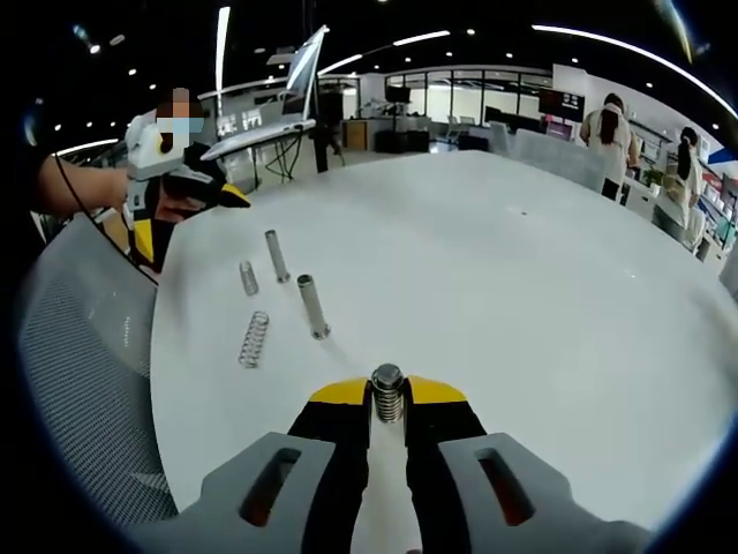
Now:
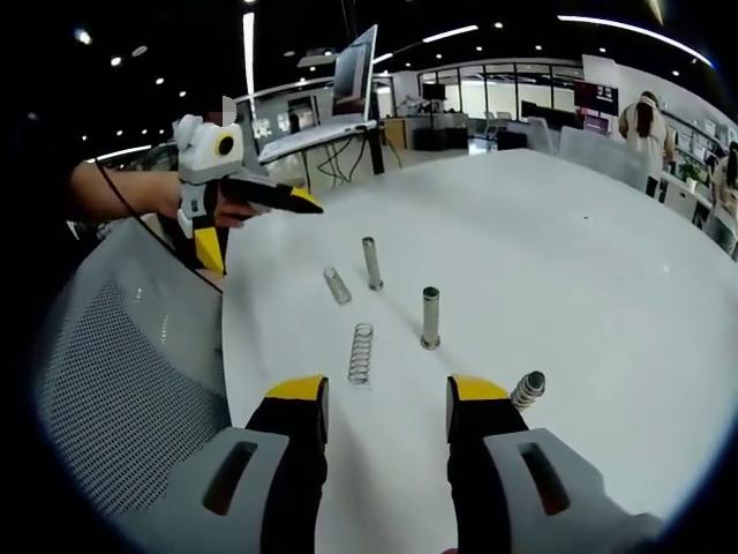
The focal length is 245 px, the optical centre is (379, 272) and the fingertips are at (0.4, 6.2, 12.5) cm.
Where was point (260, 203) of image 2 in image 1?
[196, 198]
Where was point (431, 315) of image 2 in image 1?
[310, 302]
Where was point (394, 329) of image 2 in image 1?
[291, 319]
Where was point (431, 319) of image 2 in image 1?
[311, 305]
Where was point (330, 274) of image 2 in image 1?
[245, 267]
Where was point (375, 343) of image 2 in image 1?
[270, 331]
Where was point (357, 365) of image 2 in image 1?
[249, 350]
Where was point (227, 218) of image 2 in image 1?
[170, 213]
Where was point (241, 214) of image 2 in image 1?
[181, 208]
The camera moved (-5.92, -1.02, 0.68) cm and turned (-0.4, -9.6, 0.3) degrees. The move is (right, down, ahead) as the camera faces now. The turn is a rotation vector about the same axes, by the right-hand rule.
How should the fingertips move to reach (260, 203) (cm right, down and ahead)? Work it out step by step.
Same point in image 1: (196, 198)
Lens distortion: too large to triangulate
Estimated depth ≈ 24.6 cm
Right of the camera ≈ -13.5 cm
Down from the camera ≈ -7.8 cm
From the fingertips = (right, down, depth) - fingertips = (-13.5, -7.8, 24.6) - (0.4, 6.2, 12.5) = (-13.9, -14.0, 12.1) cm
Would closing now pinch that exact spot? no
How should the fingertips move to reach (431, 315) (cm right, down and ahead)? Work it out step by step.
Same point in image 1: (310, 302)
Lens distortion: small
With the camera's turn undone = (310, 302) rotated by (0.4, 9.6, -0.3) degrees = (353, 300)
Parallax in x = 353 - 431 = -78 px
Pixels from centre = 353 - 379 = -26 px
Depth = (focal length · move right - pixels from centre · move ahead) / parallax = (245 · (-5.92) - (-26) · 0.68) / (-78) = (-1450.4 - (-17.68)) / (-78) = -1432.72 / (-78) = 18.4 cm
Right of the camera = (x - centre x) · depth / focal length = (431 - 379) · 18.4 / 245 = 3.9 cm
Down from the camera = (y - centre y) · depth / focal length = (315 - 272) · 18.4 / 245 = 3.2 cm
From the fingertips = (right, down, depth) - fingertips = (3.9, 3.2, 18.4) - (0.4, 6.2, 12.5) = (3.5, -3.0, 5.9) cm
Would closing now pinch that exact spot? no
